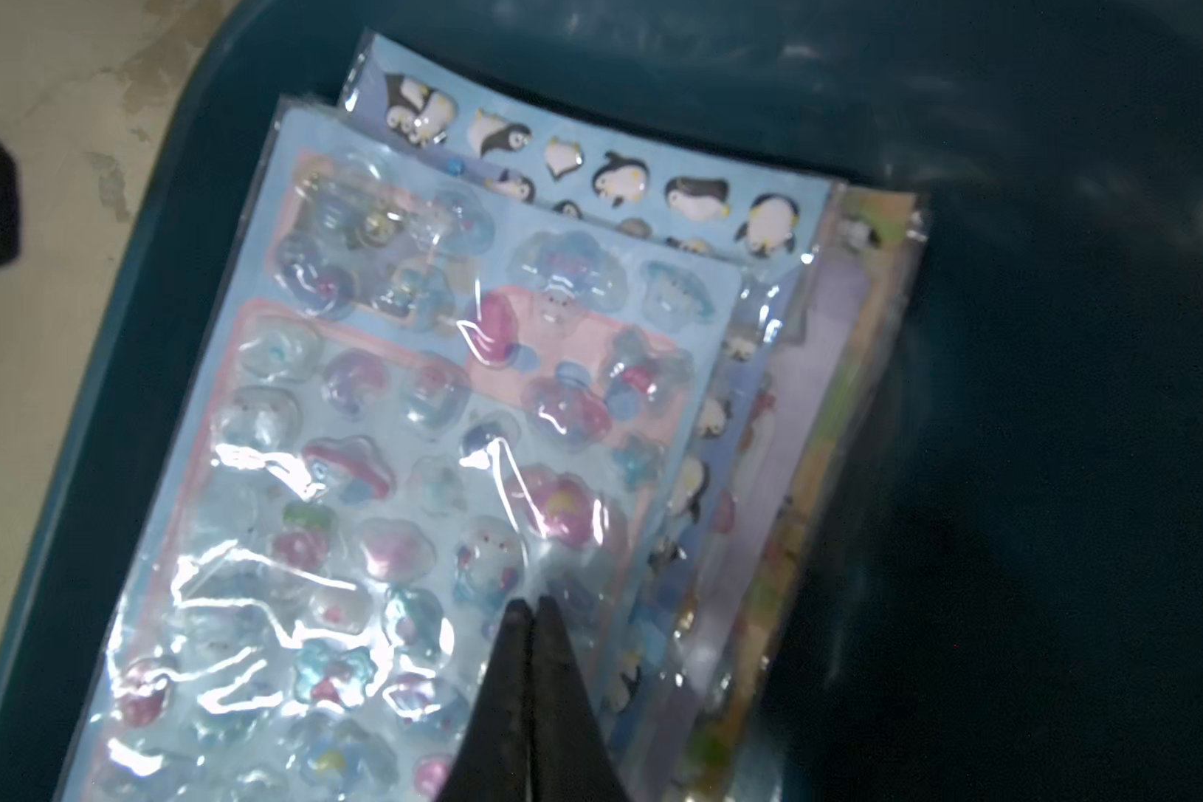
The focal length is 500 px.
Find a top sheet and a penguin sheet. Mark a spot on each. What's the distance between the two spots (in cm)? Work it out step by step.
Top sheet: pixel (368, 453), depth: about 10.6 cm
Penguin sheet: pixel (674, 198), depth: about 9.9 cm
Difference across the image: about 7.9 cm
Depth difference = 10.6 - 9.9 = 0.7 cm
Distance = sqrt(difference across the image^2 + depth difference^2) = sqrt(7.9^2 + 0.7^2) = 7.9 cm
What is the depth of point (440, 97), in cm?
10.7
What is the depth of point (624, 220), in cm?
10.0
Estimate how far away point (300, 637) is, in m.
0.106
